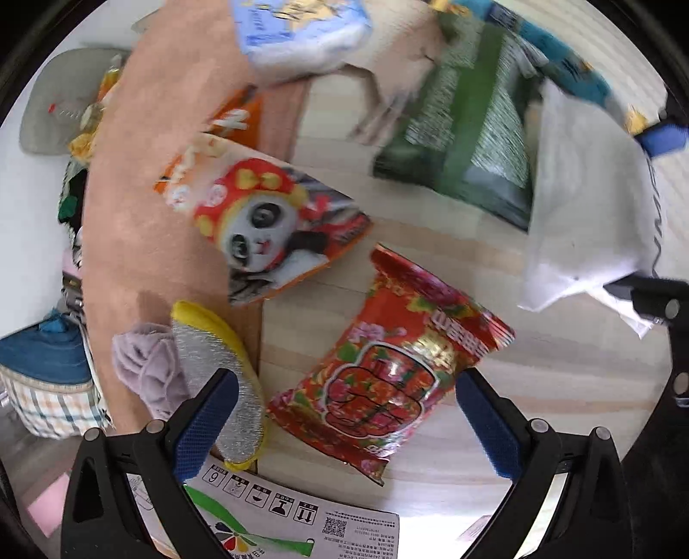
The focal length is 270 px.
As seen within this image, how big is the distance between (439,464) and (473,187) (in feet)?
0.645

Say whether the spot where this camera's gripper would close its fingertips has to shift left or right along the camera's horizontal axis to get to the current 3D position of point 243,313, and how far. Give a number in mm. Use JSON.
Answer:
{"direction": "left", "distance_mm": 67}

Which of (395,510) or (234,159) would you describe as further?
(395,510)

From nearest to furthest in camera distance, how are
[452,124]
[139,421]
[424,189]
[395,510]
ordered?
1. [452,124]
2. [424,189]
3. [395,510]
4. [139,421]

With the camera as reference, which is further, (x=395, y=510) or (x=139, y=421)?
(x=139, y=421)

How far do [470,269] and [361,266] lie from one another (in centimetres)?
6.2

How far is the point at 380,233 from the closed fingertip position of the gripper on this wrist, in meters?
0.070

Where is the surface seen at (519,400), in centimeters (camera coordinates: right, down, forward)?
(12.3, 7.8, 14.6)

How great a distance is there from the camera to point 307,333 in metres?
0.159

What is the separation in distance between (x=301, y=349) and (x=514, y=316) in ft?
0.442

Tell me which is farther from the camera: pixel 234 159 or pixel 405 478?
pixel 405 478

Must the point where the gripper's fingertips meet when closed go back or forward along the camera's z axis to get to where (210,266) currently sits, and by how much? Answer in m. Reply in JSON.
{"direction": "forward", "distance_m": 0.031}

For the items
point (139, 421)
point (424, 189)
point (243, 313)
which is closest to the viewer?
point (424, 189)

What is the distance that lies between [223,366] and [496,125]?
0.668ft

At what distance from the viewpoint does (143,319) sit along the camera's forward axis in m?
0.185

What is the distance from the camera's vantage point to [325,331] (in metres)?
0.157

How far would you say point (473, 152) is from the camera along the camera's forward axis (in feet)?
0.345

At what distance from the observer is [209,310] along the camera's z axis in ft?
0.553

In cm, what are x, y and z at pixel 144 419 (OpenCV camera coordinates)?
(-24.8, 15.7, 22.4)

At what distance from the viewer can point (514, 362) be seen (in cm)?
14.2

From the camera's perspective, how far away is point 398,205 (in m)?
0.136

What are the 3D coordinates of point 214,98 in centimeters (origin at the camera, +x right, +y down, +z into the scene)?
(-9.7, -14.2, 13.6)

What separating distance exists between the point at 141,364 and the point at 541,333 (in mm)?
281

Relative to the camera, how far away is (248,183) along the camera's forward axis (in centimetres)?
11.6

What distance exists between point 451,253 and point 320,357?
0.100 meters

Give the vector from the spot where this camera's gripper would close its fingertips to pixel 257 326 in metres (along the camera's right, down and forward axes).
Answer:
(-0.058, -0.012, 0.033)

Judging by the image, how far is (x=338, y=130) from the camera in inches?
5.17
